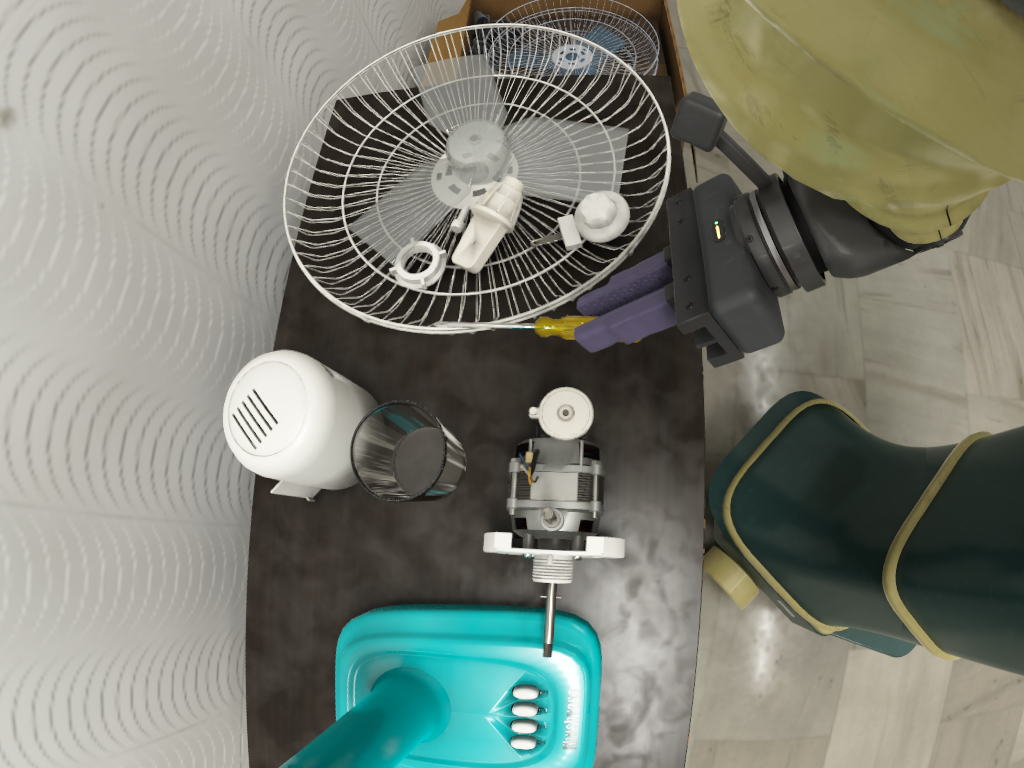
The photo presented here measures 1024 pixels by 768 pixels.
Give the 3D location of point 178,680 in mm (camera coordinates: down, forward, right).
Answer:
(383, 515, -431)

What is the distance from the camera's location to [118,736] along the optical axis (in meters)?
0.394

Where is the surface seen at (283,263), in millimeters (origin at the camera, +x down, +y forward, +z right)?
(-180, 727, -341)

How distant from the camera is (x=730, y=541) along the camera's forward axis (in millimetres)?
885

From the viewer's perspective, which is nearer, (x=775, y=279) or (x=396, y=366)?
(x=775, y=279)

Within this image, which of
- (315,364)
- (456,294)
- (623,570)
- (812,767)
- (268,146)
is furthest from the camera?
(812,767)

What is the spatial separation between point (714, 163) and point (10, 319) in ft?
5.172

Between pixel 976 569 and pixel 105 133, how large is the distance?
3.074ft

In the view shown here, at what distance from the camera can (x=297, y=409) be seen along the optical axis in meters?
0.382

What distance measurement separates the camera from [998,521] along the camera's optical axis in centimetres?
34.6

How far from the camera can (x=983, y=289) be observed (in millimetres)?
1146

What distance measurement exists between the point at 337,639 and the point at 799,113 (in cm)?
53.1

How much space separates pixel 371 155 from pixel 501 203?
9.03 inches

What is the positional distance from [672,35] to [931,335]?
1055mm

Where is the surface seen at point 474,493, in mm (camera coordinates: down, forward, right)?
(100, 475, -34)

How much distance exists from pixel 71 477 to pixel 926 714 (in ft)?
5.815

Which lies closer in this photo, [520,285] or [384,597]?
[384,597]

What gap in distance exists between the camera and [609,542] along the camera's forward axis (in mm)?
361

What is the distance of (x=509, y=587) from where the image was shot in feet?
1.472

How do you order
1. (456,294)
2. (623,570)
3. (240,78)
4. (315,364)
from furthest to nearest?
(240,78), (456,294), (623,570), (315,364)

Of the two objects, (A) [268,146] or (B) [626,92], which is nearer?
(B) [626,92]

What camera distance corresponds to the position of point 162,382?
510mm

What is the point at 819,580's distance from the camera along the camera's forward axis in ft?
2.272
